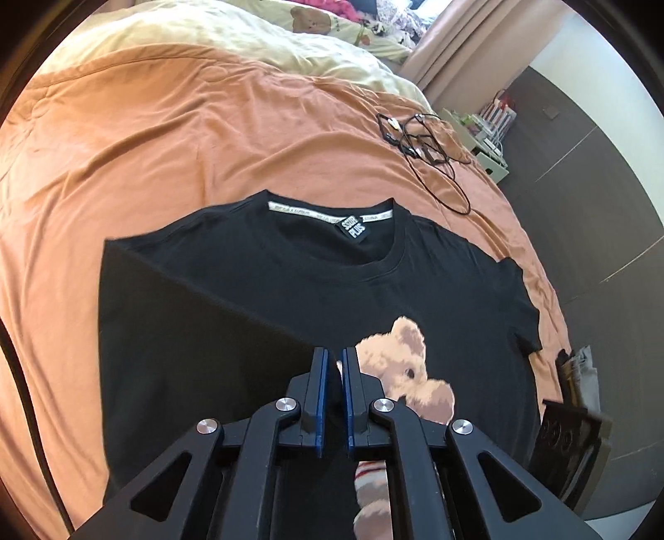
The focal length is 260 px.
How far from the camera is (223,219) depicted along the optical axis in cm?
22.3

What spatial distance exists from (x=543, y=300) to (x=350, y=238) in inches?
21.63

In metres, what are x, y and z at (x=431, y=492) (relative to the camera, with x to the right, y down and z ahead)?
(0.022, 0.045, 0.040)

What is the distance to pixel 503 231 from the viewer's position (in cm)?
49.6

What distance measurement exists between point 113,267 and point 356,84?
60.7cm

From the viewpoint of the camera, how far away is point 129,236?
18.2 cm

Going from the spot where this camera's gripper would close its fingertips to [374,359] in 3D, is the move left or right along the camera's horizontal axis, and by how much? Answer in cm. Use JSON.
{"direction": "right", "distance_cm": 4.0}

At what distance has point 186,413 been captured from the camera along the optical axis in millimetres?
136

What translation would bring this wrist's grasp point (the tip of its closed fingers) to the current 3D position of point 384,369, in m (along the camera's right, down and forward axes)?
(0.049, 0.042, 0.100)

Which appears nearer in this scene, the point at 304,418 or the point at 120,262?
the point at 304,418

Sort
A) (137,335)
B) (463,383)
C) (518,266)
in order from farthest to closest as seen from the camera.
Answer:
(518,266)
(463,383)
(137,335)

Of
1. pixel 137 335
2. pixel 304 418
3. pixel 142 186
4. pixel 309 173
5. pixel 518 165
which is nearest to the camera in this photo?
pixel 304 418

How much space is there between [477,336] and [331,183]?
0.283m

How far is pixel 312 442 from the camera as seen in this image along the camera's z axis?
62 millimetres

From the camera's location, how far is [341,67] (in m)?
0.464

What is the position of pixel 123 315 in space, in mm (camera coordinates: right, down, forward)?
(-154, 20, 141)

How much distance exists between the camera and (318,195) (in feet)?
0.970

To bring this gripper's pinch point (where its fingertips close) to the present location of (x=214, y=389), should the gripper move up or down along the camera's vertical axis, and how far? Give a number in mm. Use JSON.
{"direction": "down", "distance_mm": 32}

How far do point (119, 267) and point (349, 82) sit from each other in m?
0.582

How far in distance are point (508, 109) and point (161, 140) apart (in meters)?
1.686

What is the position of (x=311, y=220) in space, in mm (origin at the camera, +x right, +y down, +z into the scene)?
(-22, -72, 266)

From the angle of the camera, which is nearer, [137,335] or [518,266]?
[137,335]

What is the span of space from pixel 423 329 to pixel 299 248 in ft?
0.530

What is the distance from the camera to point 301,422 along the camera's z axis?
0.228 ft

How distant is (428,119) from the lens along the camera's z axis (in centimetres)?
54.8

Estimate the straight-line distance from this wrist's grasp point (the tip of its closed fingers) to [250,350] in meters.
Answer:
0.053

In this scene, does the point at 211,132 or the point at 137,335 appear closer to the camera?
the point at 137,335
